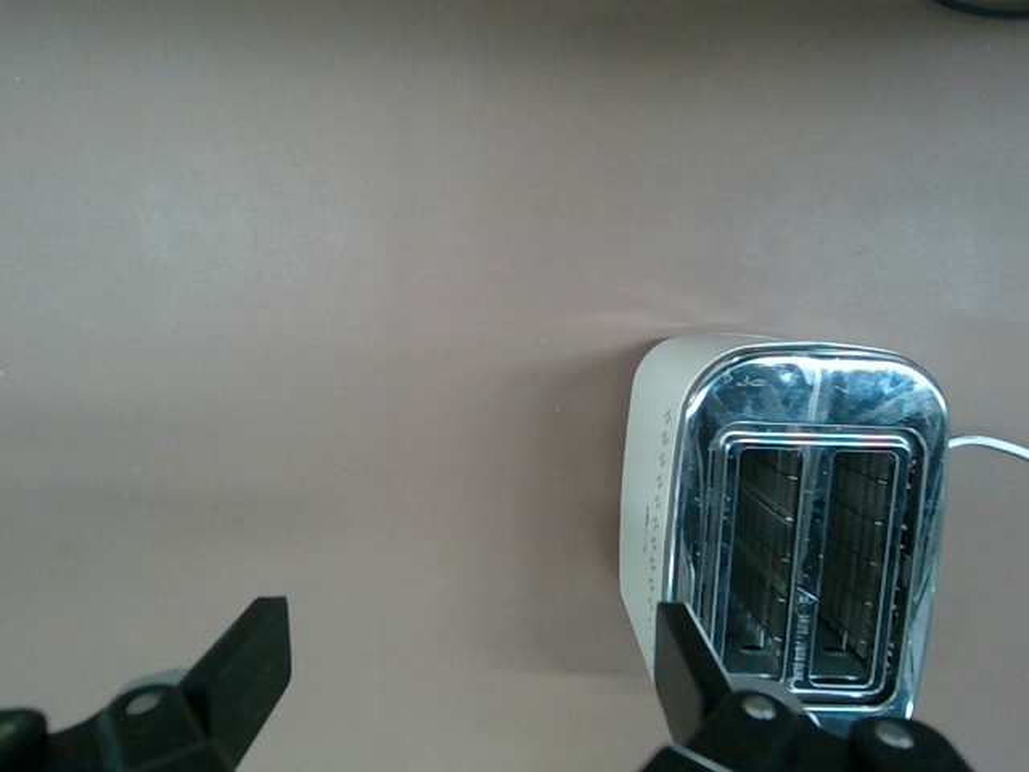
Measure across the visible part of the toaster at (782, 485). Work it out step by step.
True size ≈ 19.8 cm
Edges: (765, 682), (796, 342)
Apparent size = √((796 − 765)² + (682 − 342)²) = 341 px
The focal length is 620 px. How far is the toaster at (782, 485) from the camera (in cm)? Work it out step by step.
Distance = focal length × true size ÷ apparent size = 620 × 19.8 ÷ 341 = 36.0 cm
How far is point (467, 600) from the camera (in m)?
0.54
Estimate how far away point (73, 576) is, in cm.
53.6
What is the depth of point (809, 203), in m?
0.50
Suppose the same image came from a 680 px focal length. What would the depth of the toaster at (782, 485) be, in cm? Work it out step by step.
Distance = focal length × true size ÷ apparent size = 680 × 19.8 ÷ 341 = 39.5 cm
